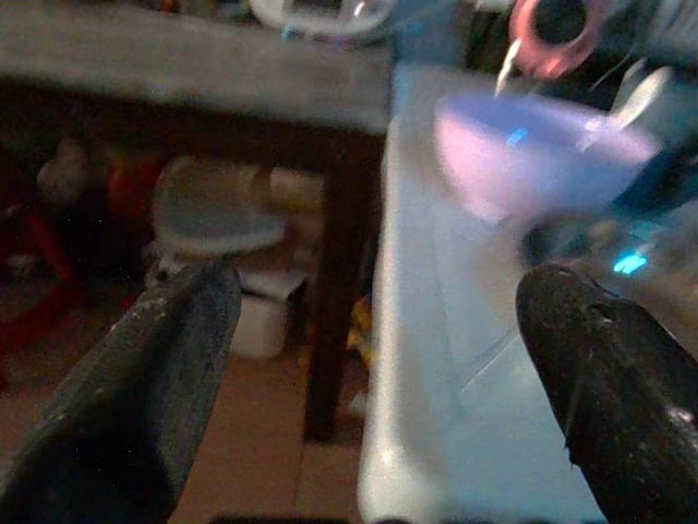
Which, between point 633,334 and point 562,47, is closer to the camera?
point 633,334

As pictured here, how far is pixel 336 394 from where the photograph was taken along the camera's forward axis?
2.622 feet

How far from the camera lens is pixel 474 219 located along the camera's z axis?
30.2cm

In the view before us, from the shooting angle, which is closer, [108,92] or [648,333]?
[648,333]

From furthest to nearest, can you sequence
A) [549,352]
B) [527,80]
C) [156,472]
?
[527,80]
[549,352]
[156,472]

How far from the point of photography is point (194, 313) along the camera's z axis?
2.95 inches

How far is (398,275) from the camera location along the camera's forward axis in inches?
9.61

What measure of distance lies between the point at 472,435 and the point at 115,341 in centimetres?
13.8

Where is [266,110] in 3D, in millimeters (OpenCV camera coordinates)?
(-94, -164, 479)

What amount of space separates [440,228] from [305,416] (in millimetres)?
653

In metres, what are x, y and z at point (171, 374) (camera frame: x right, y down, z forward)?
(-0.027, 0.017, 0.066)

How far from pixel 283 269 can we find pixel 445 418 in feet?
2.499

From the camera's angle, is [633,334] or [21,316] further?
[21,316]

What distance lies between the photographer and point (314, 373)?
76.9 cm

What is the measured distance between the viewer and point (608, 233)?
0.252 meters

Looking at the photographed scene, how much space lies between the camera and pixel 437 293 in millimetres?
234

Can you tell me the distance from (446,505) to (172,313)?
121 millimetres

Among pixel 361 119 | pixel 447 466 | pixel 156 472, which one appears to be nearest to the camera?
pixel 156 472

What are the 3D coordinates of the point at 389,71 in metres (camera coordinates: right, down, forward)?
(0.054, -0.284, 0.655)

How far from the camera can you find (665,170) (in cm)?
31.0

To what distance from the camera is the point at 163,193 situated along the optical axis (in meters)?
0.990

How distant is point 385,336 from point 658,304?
151 millimetres

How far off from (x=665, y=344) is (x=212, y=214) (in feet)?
3.177
